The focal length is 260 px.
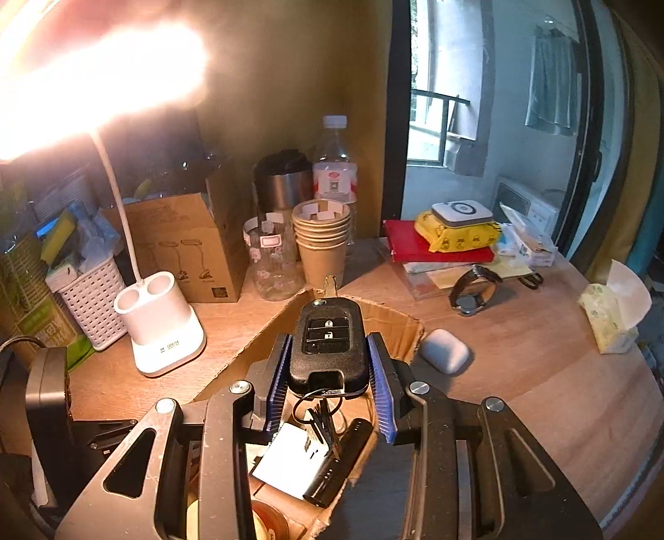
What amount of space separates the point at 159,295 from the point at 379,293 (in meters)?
0.287

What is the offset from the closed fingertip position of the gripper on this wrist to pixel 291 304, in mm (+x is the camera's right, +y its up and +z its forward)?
(-37, 4, 121)

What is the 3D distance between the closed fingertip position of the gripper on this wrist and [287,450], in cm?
11.3

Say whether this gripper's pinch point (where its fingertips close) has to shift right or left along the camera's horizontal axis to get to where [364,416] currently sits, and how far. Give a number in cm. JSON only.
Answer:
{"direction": "right", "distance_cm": 3.2}

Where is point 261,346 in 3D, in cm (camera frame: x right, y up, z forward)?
(-6.1, -6.8, 22.2)

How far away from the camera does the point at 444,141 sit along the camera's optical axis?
6.111 ft

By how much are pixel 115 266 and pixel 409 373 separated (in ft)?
1.156

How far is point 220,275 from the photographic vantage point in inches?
12.47

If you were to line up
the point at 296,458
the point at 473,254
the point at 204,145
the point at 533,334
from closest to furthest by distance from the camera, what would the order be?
1. the point at 296,458
2. the point at 533,334
3. the point at 204,145
4. the point at 473,254

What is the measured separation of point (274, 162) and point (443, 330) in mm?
319

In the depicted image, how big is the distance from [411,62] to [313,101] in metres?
0.232

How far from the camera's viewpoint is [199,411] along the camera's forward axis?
0.225 ft

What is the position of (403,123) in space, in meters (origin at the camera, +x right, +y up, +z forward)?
(0.146, 0.288, 0.423)

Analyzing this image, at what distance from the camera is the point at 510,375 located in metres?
0.227

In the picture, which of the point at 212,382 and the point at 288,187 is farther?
the point at 288,187

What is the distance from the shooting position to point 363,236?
45.9 centimetres

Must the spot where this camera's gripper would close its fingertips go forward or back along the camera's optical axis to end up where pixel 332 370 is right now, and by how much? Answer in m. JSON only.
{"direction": "back", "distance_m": 0.035}

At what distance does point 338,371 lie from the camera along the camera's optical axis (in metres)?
0.094

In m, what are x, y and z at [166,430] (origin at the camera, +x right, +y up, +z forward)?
(-0.047, -0.046, 0.052)

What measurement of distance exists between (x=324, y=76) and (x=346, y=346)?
36.0cm

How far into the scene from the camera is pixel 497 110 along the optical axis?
146.0cm

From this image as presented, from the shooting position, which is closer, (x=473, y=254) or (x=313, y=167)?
(x=313, y=167)

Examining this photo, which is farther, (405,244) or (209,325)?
(405,244)

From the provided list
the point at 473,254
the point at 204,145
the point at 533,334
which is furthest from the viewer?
the point at 473,254

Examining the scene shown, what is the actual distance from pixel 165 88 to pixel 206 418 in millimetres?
383

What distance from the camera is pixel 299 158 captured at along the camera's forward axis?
34.1 cm

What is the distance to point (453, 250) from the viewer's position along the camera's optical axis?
14.09 inches
